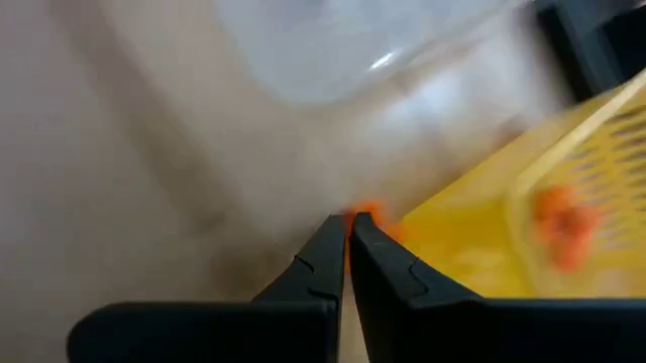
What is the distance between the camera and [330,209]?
11.5cm

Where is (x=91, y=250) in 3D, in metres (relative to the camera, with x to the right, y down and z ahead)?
(-0.056, 0.017, 0.080)

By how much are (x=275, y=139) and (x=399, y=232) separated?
0.056 metres

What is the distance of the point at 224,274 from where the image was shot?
9.4cm

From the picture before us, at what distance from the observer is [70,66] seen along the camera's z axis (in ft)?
0.275

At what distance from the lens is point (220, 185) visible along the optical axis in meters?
0.098

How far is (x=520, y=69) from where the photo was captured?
0.617ft

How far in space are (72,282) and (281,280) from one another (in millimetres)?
53

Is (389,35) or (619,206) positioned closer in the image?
(389,35)

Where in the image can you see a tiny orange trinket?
[379, 214]

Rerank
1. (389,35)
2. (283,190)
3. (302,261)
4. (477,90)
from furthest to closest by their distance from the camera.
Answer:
(477,90), (389,35), (283,190), (302,261)

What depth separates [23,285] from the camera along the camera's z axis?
7.3 cm

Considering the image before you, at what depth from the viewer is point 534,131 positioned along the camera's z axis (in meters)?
0.157

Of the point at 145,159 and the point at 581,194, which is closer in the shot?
the point at 145,159

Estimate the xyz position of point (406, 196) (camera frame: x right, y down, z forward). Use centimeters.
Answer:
(3.5, 0.6, 13.2)

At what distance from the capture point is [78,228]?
0.261 ft

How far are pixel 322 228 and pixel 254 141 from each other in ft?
0.116

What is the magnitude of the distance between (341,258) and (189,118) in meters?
0.060
